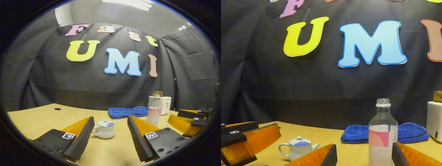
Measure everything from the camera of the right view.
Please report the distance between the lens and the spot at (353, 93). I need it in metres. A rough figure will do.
Around 0.60 metres.
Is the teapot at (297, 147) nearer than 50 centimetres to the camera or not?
Yep.
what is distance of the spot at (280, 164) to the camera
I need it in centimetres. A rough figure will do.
Around 25 centimetres.
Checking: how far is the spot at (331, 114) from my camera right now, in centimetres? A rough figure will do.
Around 64 centimetres.
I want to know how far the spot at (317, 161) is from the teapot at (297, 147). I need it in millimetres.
Around 191 millimetres.
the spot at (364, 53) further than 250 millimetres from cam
Yep.
